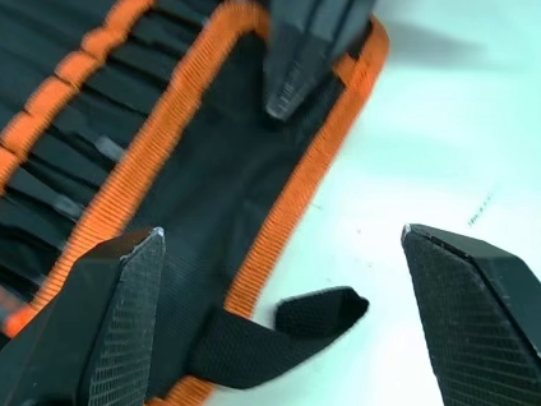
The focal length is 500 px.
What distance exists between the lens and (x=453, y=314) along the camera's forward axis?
0.270ft

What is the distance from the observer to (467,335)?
0.077m

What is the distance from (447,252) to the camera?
0.083 meters

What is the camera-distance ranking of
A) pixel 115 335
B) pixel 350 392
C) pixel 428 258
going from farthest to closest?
pixel 350 392 → pixel 428 258 → pixel 115 335

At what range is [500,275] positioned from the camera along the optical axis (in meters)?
0.073

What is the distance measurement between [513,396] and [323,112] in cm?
13.1

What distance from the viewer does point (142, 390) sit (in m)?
0.082

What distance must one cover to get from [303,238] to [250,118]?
48mm

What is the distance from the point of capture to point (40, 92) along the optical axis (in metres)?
0.174

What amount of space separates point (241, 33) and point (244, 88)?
2.4 cm

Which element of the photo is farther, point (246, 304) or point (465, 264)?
point (246, 304)

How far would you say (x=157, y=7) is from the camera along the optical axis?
19.5 cm

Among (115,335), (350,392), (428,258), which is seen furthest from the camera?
(350,392)

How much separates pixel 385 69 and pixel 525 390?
0.148m

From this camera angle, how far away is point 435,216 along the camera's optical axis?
17.5 cm

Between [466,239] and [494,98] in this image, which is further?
[494,98]

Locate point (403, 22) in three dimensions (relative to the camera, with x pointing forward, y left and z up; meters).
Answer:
(0.199, -0.053, 0.071)

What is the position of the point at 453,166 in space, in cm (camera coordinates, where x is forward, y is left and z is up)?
(18.1, -6.5, 1.3)

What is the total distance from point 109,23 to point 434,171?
13.5 centimetres

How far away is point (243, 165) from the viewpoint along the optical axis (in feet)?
0.570

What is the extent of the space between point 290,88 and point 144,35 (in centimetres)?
6.2

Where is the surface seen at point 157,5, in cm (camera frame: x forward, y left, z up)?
(19.6, 4.5, 7.9)

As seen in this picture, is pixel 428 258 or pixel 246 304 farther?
pixel 246 304
